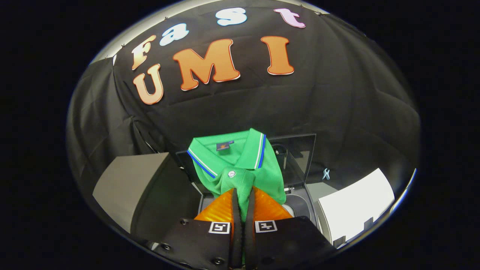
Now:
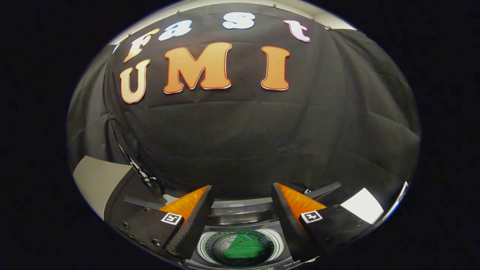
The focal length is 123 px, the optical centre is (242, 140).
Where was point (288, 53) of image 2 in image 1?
[287, 40]
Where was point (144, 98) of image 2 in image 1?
[164, 97]
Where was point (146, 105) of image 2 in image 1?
[167, 103]
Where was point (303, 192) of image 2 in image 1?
[322, 171]
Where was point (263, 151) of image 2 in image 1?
[280, 131]
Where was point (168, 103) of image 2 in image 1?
[187, 98]
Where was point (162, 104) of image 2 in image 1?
[181, 100]
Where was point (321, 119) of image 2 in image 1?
[331, 98]
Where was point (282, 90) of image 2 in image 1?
[289, 74]
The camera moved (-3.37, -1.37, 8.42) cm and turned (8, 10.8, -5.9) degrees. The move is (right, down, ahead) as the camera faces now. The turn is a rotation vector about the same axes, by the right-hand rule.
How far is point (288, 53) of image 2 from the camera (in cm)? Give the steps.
Match in image 1: (287, 40)
Lens distortion: too large to triangulate
Estimated depth ≈ 53.0 cm
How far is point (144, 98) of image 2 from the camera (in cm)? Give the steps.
Match in image 1: (164, 97)
Lens distortion: too large to triangulate
Estimated depth ≈ 57.5 cm
